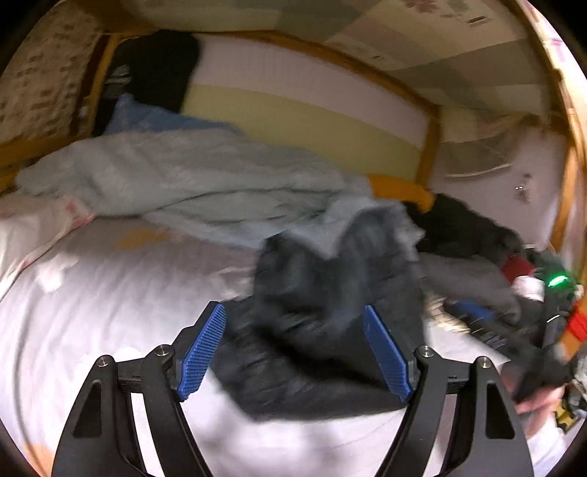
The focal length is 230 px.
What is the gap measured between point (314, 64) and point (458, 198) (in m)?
1.118

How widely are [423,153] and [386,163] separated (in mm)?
343

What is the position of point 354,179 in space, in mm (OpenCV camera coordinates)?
(280, -291, 950)

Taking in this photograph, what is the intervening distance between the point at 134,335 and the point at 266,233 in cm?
44.5

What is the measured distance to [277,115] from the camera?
98.2 cm

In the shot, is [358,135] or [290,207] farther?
[358,135]

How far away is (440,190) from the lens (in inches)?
47.56

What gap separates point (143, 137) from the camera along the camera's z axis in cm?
60.2

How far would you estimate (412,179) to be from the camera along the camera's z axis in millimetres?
1333

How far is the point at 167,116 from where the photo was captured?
2.602ft

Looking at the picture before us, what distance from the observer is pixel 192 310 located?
341mm

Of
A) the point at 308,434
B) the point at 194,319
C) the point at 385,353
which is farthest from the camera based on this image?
the point at 194,319

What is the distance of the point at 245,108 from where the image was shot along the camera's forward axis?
930mm

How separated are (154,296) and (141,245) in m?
0.201

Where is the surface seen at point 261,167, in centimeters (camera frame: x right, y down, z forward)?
(-10.3, -26.2, 72.6)

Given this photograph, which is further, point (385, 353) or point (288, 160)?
point (288, 160)

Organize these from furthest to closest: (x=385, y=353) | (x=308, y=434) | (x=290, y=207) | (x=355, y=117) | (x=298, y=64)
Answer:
(x=355, y=117), (x=298, y=64), (x=290, y=207), (x=308, y=434), (x=385, y=353)

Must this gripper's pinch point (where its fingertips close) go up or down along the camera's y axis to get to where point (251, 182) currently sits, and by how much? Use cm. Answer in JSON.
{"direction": "up", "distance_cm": 23.3}

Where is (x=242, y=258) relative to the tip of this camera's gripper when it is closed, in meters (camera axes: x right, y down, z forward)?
(-0.125, -0.002, 0.429)

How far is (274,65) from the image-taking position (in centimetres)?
85.9

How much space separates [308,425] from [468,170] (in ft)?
4.424

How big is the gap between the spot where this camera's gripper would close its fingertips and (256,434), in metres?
0.186

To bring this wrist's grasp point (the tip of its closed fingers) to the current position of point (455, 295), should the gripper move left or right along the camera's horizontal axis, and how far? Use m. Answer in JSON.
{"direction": "right", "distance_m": 0.364}

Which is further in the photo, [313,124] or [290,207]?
[313,124]

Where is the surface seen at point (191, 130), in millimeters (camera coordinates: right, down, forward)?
(-367, -418, 692)

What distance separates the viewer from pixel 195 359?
2.86 inches

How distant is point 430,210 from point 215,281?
909 mm
